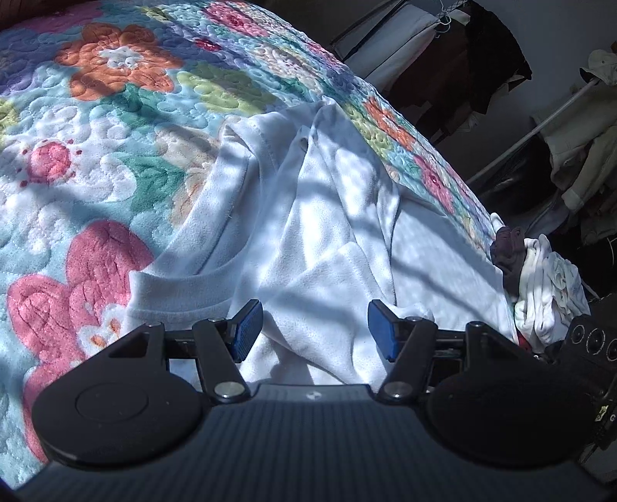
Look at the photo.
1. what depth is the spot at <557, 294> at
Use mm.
507
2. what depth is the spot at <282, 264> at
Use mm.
214
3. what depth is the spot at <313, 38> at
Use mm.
1053
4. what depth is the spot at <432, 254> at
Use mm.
404
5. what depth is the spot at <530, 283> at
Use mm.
563
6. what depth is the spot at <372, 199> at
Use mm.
336
